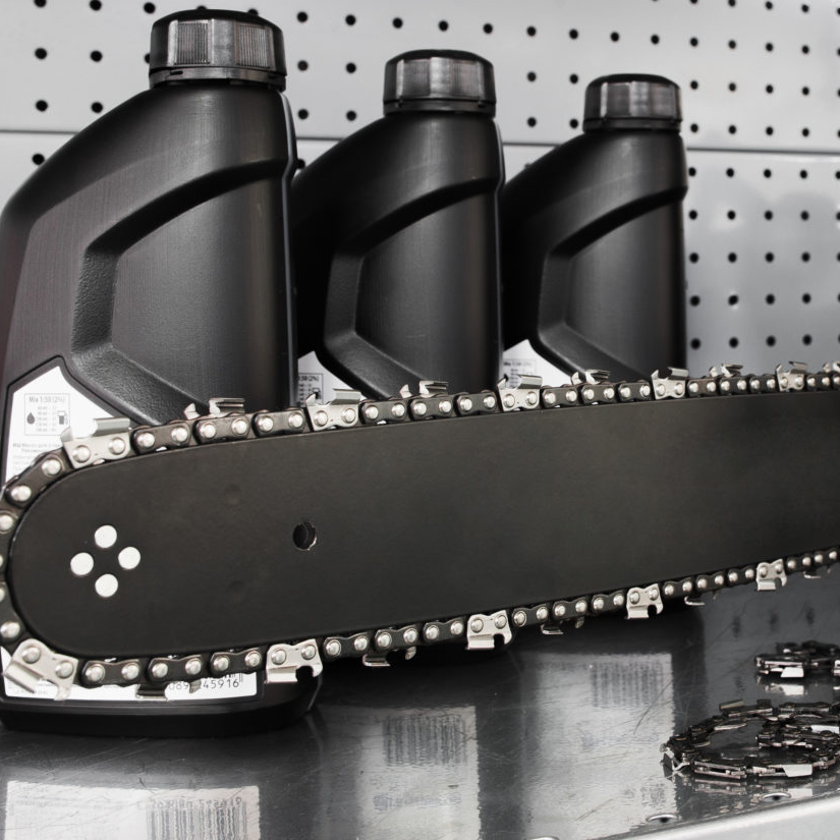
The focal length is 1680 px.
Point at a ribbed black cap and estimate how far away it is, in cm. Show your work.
Location: (216, 48)
Edges: (150, 45), (284, 51)
Span in the image = sqrt((284 - 150)**2 + (51 - 45)**2) = 134 px
Actual span ~ 4.3 cm
Distance = focal length * actual span / span in the image = 1680 * 4.3 / 134 = 53.9 cm
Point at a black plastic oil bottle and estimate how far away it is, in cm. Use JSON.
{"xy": [153, 249], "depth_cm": 53.6}
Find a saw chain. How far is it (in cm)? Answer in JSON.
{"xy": [405, 637], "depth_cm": 53.7}
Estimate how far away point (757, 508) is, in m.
0.620
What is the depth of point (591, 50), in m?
0.871
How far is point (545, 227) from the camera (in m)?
0.708
